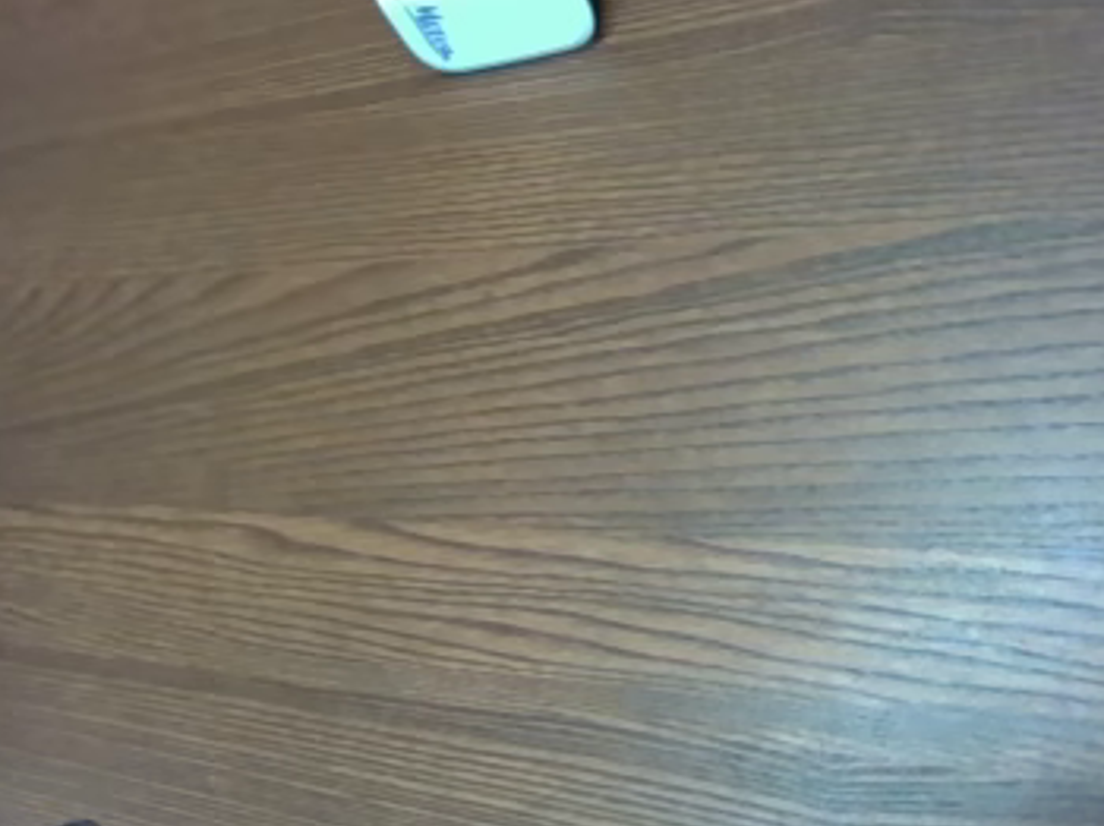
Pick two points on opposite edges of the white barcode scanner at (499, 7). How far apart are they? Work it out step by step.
True span ≈ 9.0 cm
Edges: (383, 7), (594, 7)
Apparent span = 594 - 383 = 211 px
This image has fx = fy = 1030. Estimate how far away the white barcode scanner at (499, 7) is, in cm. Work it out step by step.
Distance = focal length × true span / apparent span = 1030 × 9.0 / 211 = 43.9 cm
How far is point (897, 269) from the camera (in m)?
0.377
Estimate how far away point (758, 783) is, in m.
0.361
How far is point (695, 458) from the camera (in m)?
0.393
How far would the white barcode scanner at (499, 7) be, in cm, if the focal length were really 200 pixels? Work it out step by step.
Distance = focal length × true span / apparent span = 200 × 9.0 / 211 = 8.5 cm
